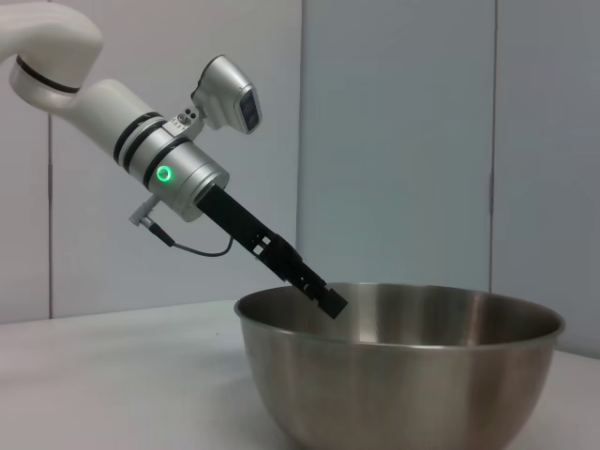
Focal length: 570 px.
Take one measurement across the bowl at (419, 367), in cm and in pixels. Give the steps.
Physical span ≈ 17.6 cm
Edge pixels: (251, 367), (548, 367)
Apparent span = 548 - 251 = 297 px
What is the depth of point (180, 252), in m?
0.876
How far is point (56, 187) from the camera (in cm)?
76.4
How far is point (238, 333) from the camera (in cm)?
70.5
